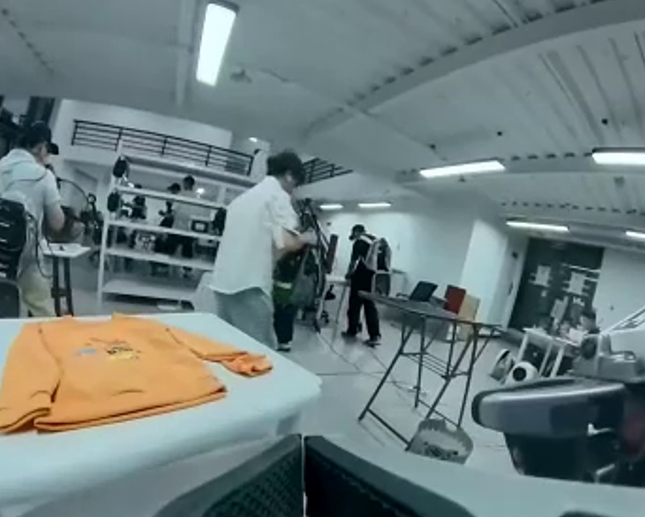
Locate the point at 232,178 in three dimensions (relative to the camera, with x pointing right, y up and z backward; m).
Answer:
(-1.177, 1.095, -3.677)

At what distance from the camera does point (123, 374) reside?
18.05 inches

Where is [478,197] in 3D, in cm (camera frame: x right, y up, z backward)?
(297.5, 122.4, -519.2)

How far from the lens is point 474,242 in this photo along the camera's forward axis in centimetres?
529.8

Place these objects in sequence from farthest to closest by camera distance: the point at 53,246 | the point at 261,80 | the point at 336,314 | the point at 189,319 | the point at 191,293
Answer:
the point at 336,314
the point at 191,293
the point at 261,80
the point at 53,246
the point at 189,319

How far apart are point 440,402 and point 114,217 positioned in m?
4.199

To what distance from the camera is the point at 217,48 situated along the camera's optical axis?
191.5 cm

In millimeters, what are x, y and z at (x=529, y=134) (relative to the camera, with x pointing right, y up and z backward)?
(2281, 1418, -2755)

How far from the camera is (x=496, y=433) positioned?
6.317 ft

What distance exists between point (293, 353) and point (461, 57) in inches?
118.72

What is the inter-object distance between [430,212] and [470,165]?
2.836 meters

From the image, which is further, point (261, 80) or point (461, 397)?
point (261, 80)

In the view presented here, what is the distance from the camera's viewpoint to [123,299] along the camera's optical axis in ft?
10.204

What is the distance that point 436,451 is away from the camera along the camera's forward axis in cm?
117.4

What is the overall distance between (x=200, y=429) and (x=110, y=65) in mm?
4113

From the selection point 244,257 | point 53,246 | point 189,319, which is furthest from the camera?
point 53,246

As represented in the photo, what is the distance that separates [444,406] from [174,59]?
4.452 m

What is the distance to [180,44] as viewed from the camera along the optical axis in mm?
2062

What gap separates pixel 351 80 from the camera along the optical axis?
108.89 inches

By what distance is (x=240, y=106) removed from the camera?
12.346 feet

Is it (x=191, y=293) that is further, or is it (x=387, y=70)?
(x=191, y=293)

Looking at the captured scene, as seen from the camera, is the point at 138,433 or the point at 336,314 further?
the point at 336,314

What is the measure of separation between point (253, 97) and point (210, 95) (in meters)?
0.612
